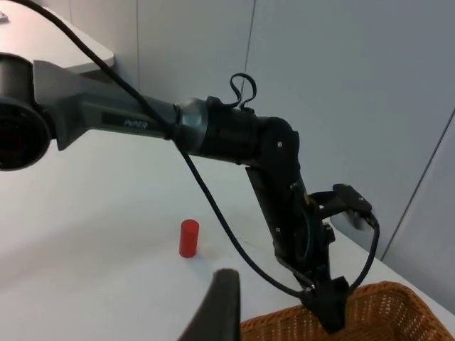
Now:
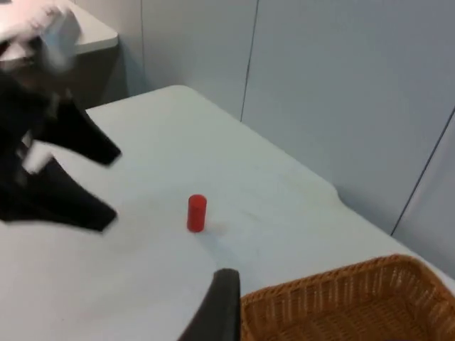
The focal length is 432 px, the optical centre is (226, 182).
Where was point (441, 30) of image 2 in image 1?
[428, 64]
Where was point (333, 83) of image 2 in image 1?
[324, 110]
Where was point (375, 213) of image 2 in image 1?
[365, 238]
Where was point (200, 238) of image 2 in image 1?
[192, 262]
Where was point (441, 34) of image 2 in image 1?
[428, 68]
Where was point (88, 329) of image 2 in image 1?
out of view
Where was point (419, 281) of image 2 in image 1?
[407, 309]
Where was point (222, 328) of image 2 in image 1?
on the gripper
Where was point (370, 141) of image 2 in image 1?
[360, 167]
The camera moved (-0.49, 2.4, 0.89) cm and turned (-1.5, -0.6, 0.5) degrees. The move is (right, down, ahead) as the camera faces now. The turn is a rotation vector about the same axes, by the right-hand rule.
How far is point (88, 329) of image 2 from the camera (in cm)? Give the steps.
In image 1: out of view, so can't triangulate
Depth by eye ~ 55.6 cm
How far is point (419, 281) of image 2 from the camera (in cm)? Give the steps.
In image 1: (407, 309)
Lens distortion: small
With the camera's turn undone = (407, 309) rotated by (1.5, 0.6, -0.5) degrees = (412, 296)
Disparity in y = 296 - 281 = 15 px
Pixels from centre = 296 - 182 = 114 px
Depth = (focal length * move down - pixels from centre * move ahead) / disparity = (432 * 2.4 - 114 * 0.89) / 15 = (1036.8 - 101.46) / 15 = 935.34 / 15 = 62.4 cm
